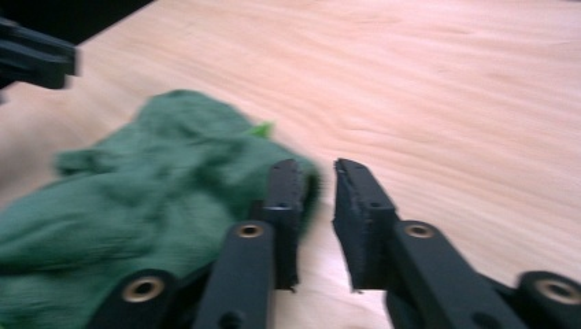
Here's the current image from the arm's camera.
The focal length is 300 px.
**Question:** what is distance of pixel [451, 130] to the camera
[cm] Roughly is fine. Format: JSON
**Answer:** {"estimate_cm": 21}

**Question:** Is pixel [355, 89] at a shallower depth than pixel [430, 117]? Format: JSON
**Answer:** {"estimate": false}

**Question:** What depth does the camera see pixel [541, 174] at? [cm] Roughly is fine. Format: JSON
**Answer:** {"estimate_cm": 18}

